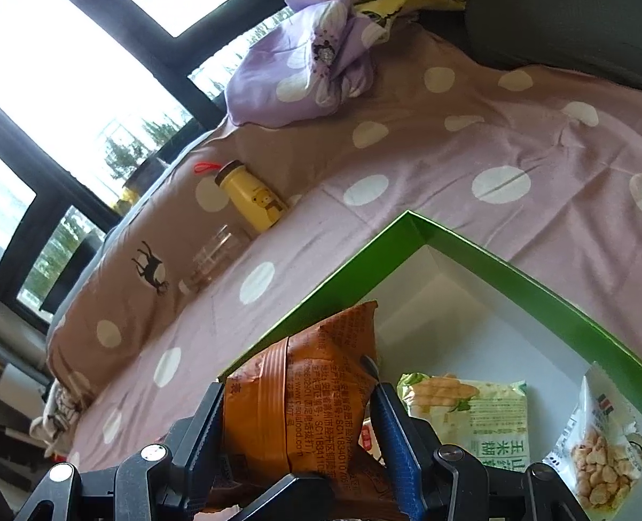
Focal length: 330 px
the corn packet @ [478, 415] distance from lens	6in
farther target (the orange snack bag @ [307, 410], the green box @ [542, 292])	the green box
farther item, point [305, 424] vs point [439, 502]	point [305, 424]
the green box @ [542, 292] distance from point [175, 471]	6in
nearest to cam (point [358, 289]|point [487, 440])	point [487, 440]
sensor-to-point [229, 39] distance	40in
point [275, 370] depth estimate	4in
